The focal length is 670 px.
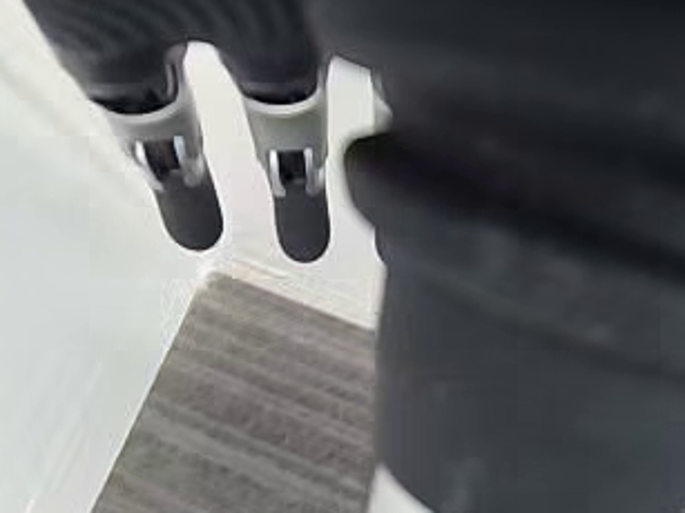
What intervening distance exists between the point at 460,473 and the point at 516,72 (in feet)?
0.129

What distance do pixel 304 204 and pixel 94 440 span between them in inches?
19.27

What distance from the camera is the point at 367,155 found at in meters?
0.066

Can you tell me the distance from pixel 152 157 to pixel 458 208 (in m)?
0.093

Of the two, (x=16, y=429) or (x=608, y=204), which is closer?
(x=608, y=204)

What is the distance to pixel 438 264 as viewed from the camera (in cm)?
6.2

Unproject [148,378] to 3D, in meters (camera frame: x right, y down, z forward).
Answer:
(-0.177, 0.112, 0.625)

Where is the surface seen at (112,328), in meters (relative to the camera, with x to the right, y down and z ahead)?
(-0.184, 0.060, 0.555)

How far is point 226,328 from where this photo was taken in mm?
635

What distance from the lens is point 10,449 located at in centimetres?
49.4

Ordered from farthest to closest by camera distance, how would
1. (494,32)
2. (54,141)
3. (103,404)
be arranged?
(103,404)
(54,141)
(494,32)

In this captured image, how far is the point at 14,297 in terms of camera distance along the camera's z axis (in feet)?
1.469

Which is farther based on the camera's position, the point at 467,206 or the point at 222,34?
the point at 222,34

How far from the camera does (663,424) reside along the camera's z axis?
0.058 m

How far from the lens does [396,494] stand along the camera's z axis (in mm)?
75

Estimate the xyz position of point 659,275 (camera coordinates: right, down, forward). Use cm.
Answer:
(2.6, 0.2, 5.3)

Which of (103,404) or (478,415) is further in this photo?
(103,404)

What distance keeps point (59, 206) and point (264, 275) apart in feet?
0.723

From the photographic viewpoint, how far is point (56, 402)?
1.724 feet

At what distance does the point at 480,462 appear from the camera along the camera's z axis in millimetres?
66

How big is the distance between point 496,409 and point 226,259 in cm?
60.5

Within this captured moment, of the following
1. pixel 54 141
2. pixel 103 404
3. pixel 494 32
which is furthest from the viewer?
pixel 103 404

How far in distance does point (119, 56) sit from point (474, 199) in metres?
0.062
